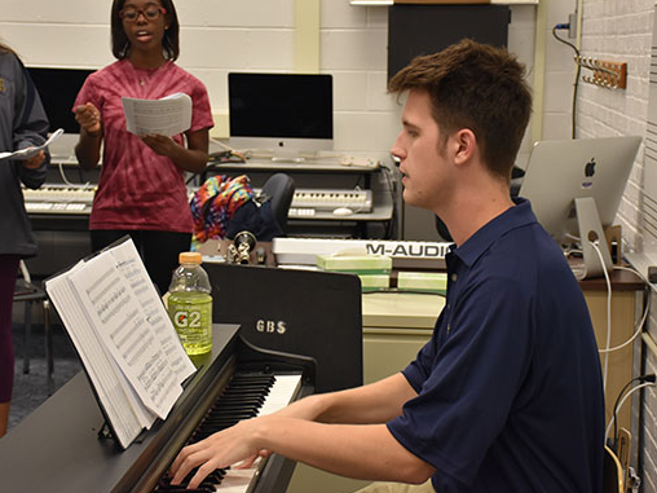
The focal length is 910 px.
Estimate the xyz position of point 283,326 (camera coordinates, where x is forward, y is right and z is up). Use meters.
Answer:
(2.22, -0.11, -0.20)

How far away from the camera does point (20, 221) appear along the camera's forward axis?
288cm

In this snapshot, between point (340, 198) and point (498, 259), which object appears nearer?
point (498, 259)

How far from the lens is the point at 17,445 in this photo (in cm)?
141

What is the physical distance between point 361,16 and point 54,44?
178 centimetres

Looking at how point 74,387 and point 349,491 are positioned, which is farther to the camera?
point 349,491

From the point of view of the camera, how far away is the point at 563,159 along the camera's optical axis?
289 cm

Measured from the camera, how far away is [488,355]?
1.32 m

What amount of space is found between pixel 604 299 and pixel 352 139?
2.58m

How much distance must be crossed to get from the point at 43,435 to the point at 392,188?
152 inches

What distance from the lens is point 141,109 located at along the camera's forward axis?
2.89 m

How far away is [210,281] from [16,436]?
85 cm

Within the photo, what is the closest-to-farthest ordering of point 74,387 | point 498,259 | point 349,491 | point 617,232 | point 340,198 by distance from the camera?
point 498,259 < point 74,387 < point 349,491 < point 617,232 < point 340,198

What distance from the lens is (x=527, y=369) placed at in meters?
1.36

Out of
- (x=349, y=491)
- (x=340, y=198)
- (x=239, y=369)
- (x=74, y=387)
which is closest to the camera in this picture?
(x=74, y=387)

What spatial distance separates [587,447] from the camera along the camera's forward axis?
1425 mm

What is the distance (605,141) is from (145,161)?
60.7 inches

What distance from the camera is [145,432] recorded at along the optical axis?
145cm

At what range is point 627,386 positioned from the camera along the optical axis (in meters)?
2.95

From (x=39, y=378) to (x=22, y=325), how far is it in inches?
37.2

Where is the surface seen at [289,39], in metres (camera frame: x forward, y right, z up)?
(5.19, -0.23, 1.18)

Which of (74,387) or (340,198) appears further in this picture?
(340,198)

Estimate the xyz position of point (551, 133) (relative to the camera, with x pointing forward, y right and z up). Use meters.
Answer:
(5.13, 1.27, 0.64)
